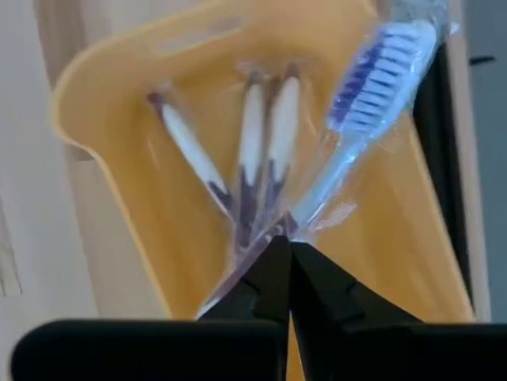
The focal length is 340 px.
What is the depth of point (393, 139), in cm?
16.4
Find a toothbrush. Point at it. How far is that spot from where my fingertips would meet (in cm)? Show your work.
Where the fingertips would meet: pixel (290, 250), depth ≈ 10.9 cm
Toothbrush: pixel (196, 157), depth ≈ 19.6 cm
Forward = object depth − fingertip depth = 19.6 − 10.9 = 8.7 cm
Right of the fingertips ≈ -4.5 cm
Down from the fingertips ≈ -3.8 cm
Distance = √(forward² + right² + down²) = √(8.7² + (-4.5)² + (-3.8)²) = 10.5 cm
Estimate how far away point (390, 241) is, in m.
0.20
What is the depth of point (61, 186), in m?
0.22
